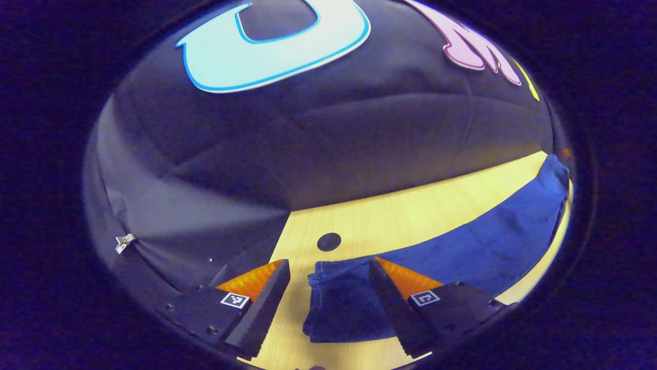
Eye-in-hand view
<question>Need the camera-distance difference: the spot at <309, 202> minus the spot at <309, 306>.
A) 16 cm
B) 32 cm
C) 8 cm
D) 4 cm</question>
<answer>A</answer>
<question>Which has the larger depth value, the cuffs at <339, 303> or the desk at <369, 221>?
A) the desk
B) the cuffs</question>
<answer>A</answer>
<question>From where this photo was taken, how far away is the spot at <269, 174>?
A) 31 cm
B) 58 cm</question>
<answer>A</answer>
<question>What's the distance from my viewpoint to the spot at <249, 153>?
A) 27 cm
B) 39 cm</question>
<answer>A</answer>
<question>the spot at <311, 76> further than 40 cm from cam
A) No
B) Yes</question>
<answer>A</answer>
<question>How far is the spot at <453, 169> from where the picture was taken?
A) 19 cm
B) 31 cm
C) 48 cm</question>
<answer>B</answer>
<question>depth from camera for the spot at <440, 141>
A) 24 cm
B) 6 cm
C) 12 cm</question>
<answer>A</answer>
